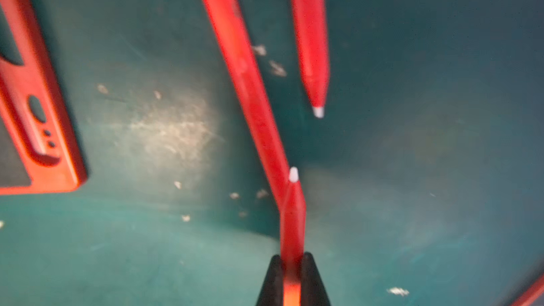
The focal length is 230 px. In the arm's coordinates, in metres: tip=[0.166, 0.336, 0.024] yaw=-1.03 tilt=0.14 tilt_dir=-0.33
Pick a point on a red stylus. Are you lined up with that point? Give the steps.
Red stylus: pixel (292, 218)
Spot straight below the gripper: (288, 270)
Offset right in the picture ~ 0.002 m
Offset up in the picture ~ 0.025 m
Picture right, in the arm's axes = (cos(yaw), sin(yaw)) = (cos(-1.03), sin(-1.03)) = (0.515, -0.857)
Picture up, in the arm's axes = (-sin(yaw), cos(yaw)) = (0.857, 0.515)
Move = offset right * picture right + offset up * picture up = 0.002 * (0.515, -0.857) + 0.025 * (0.857, 0.515) = (0.022, 0.011) m
New position = tip + move = (0.166, 0.336) + (0.022, 0.011) = (0.188, 0.347) m
Distance to move = sqrt(0.022**2 + 0.011**2) = 0.025 m
Lined up (within 0.02 m)? 0.025 >= 0.02, so no
